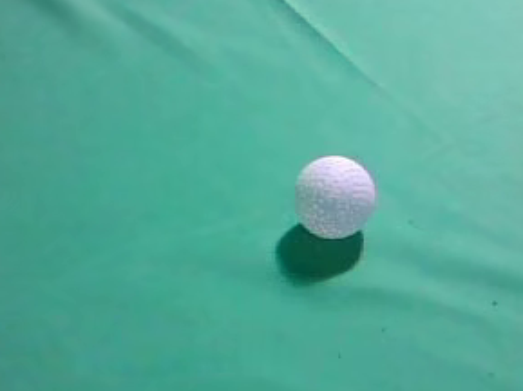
Can I get the width of the white dimpled ball (centimeters)? 3.8 cm
distance camera the white dimpled ball
(in centimeters) 41.6 cm
